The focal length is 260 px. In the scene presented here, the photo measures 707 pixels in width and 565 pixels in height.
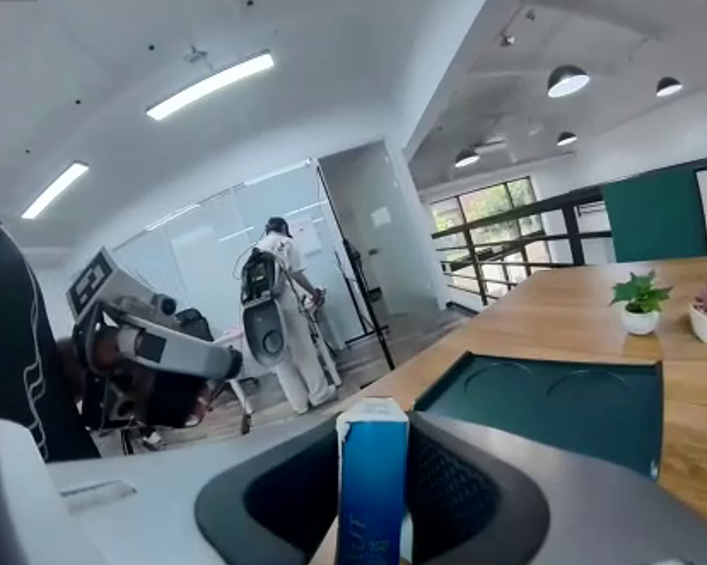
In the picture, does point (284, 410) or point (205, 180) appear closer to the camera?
point (284, 410)

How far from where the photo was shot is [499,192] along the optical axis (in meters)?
5.081

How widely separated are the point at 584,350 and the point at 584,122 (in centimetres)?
667.8

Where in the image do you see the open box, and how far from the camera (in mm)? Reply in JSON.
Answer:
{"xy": [557, 408], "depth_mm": 179}

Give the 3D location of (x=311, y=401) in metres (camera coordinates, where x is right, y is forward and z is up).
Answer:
(-0.367, 2.054, -1.003)

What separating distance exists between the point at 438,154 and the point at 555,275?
483.2 centimetres

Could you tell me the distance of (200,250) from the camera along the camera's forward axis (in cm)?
309.6

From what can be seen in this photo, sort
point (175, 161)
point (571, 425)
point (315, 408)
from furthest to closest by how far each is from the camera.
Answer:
point (175, 161) → point (315, 408) → point (571, 425)

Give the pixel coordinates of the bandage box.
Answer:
[373, 541]

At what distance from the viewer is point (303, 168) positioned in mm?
3029

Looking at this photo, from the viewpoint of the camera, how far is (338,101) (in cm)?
286.3

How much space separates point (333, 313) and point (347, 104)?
102.36 inches

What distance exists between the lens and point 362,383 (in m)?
2.179

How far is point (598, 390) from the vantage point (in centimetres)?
16.8

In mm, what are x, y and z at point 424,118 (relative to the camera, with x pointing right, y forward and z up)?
(681, 2290, 1667)

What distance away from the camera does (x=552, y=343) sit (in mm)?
371

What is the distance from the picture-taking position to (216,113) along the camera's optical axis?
273.3 cm

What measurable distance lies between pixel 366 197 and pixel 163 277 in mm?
2983

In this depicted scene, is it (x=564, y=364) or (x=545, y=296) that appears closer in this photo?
(x=564, y=364)
